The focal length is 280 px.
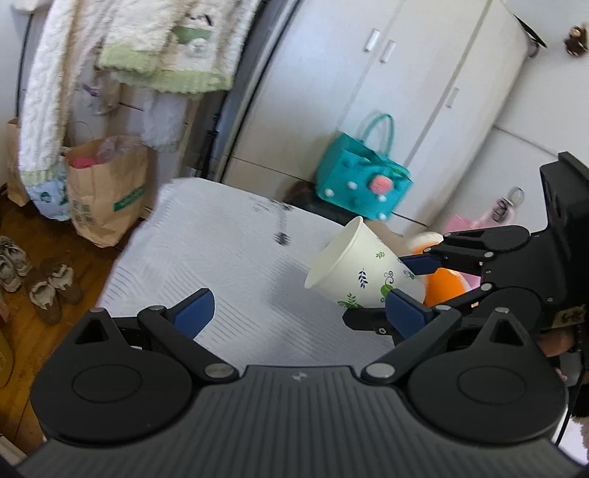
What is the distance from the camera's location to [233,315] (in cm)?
21.9

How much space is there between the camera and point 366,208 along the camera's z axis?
921 mm

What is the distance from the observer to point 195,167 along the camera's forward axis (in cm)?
120.9

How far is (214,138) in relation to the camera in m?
1.125

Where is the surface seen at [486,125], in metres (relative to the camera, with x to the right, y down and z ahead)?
(0.881, -0.471, 0.989)

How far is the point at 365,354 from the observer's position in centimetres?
24.4

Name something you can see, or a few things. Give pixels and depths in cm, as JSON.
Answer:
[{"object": "orange ball", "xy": [443, 283], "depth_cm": 33.0}, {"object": "brown paper bag", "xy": [106, 191], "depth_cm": 70.7}, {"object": "cloth-covered table", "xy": [206, 249], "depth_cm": 26.6}, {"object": "cup", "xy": [353, 273], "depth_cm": 17.9}, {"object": "teal bag", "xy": [364, 179], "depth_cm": 84.4}]

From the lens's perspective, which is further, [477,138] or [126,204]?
[477,138]

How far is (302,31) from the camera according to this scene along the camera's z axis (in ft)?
2.353

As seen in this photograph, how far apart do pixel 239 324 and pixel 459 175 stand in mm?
1277

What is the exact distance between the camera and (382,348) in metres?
0.259

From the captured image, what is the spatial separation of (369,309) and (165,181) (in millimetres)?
1116

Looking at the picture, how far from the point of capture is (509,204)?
837 millimetres

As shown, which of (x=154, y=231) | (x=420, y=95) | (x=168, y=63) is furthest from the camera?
(x=420, y=95)

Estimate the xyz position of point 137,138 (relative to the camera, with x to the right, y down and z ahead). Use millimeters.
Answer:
(-575, -315, 827)

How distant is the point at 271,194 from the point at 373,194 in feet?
1.272

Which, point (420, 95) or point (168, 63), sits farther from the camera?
point (420, 95)

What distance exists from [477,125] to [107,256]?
1.663 meters
